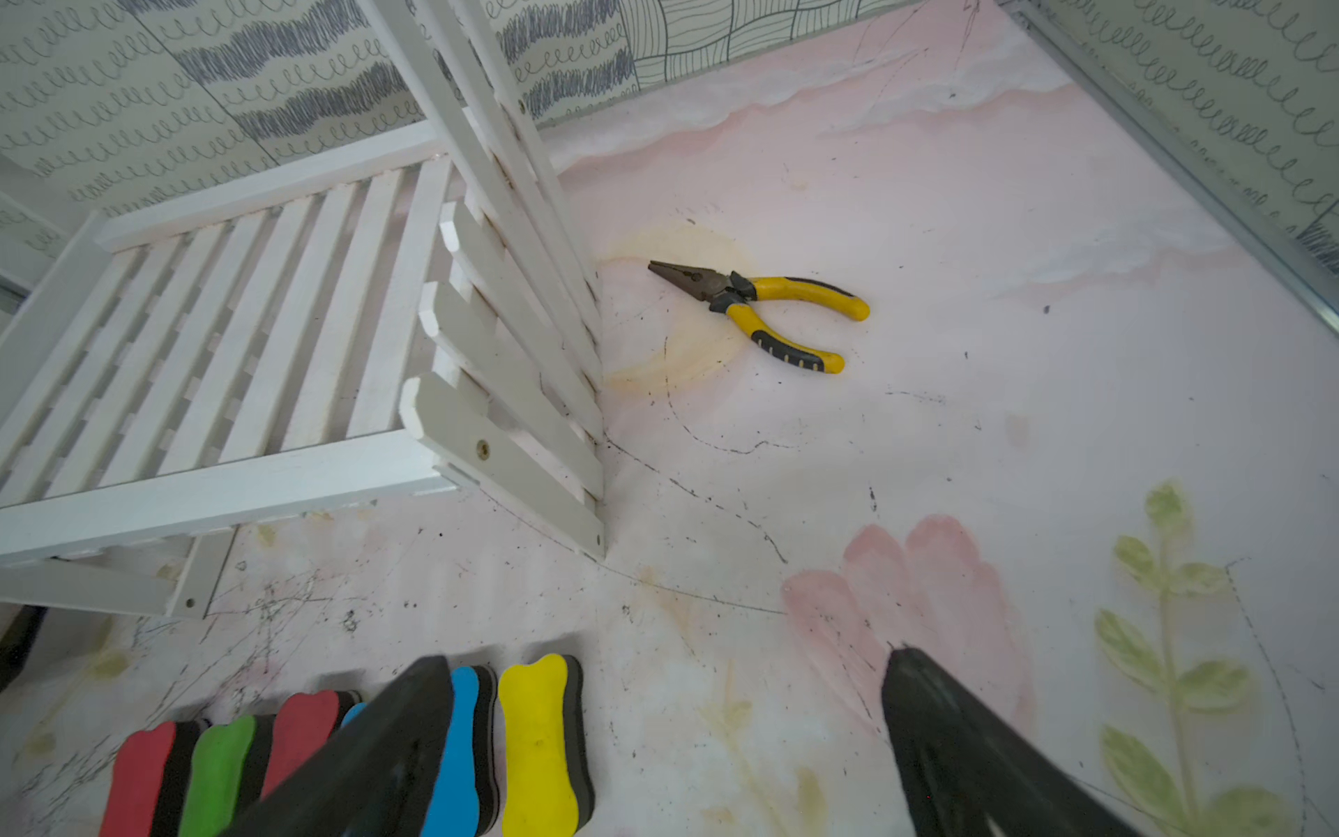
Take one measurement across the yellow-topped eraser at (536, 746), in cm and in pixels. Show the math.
Actual span ~ 3.7 cm
Edge pixels: (505, 747), (584, 745)
Span in pixels = sqrt((584 - 505)**2 + (747 - 745)**2) = 79 px
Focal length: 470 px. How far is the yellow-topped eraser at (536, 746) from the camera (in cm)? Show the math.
Depth = focal length * actual span / span in pixels = 470 * 3.7 / 79 = 22.0 cm
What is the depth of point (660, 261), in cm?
37.4
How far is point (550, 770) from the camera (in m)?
0.215
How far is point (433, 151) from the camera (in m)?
0.256
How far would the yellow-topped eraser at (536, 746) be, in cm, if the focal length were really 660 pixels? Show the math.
Depth = focal length * actual span / span in pixels = 660 * 3.7 / 79 = 30.9 cm
